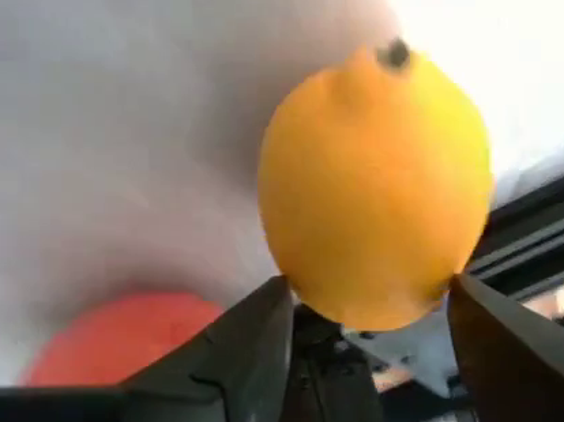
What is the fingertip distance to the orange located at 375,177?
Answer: About 3.4 centimetres.
